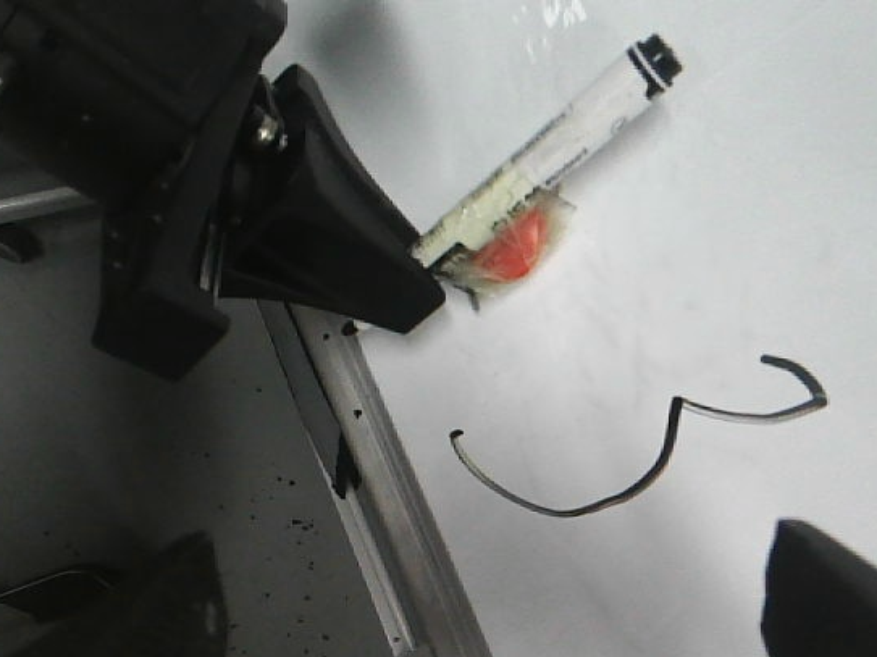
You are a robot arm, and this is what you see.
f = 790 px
Question: How far in the gripper's pointing direction does the white black-capped marker pen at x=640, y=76 lie beyond the fingertips, in cm?
Answer: About 13.6 centimetres along the axis.

Question: Are my fingertips within 28 centimetres of the glossy pale whiteboard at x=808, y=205? Answer yes or no.
Answer: yes

Question: Please say if the white black-capped marker pen is on the left or right of the tool.
Answer: The white black-capped marker pen? right.

Question: I'm the arm. In my wrist camera, how far is the white black-capped marker pen above or below where I'm pointing, in cm?
Answer: I'd say 7.0 centimetres up.

